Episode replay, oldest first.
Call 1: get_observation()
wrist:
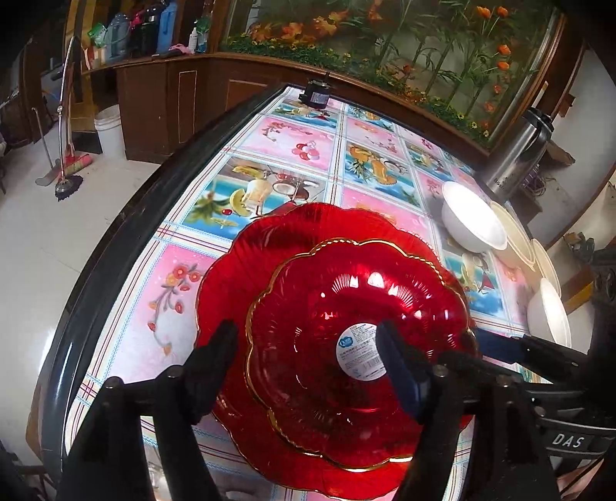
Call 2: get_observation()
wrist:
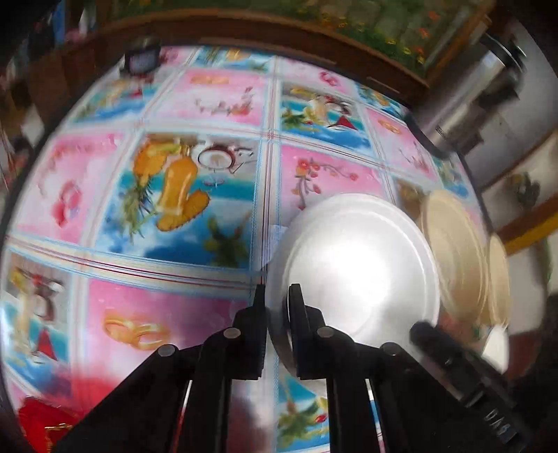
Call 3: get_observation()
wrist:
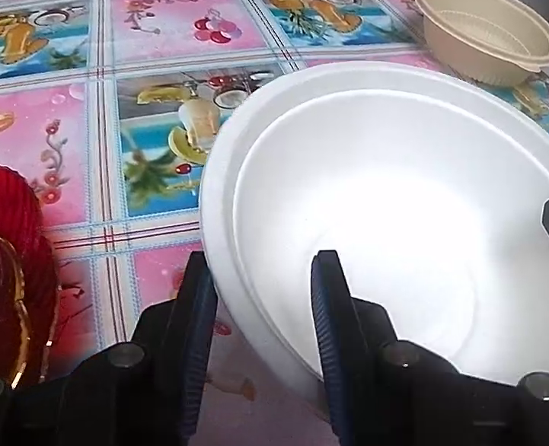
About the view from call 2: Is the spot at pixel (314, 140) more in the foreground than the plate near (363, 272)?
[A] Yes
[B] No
B
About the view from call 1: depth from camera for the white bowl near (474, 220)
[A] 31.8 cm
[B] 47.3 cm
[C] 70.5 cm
A
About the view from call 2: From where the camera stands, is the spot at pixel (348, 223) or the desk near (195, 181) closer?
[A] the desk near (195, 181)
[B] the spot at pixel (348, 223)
B
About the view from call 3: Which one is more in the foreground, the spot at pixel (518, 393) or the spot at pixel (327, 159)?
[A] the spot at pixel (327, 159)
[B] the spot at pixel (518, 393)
B
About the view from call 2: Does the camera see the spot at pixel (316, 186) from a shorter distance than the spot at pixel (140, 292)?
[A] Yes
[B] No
B
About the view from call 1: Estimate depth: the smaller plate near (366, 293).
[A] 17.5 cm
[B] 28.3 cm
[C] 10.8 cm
A
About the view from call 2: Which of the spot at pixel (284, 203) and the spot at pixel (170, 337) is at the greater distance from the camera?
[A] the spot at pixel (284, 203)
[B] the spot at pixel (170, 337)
A
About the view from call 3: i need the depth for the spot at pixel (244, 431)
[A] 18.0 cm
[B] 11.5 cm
A
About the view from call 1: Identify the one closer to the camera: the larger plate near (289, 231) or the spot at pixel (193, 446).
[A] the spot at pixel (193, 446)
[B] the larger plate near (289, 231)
A
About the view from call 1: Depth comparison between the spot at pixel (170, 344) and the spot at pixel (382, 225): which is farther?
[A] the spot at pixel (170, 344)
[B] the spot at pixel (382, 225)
B
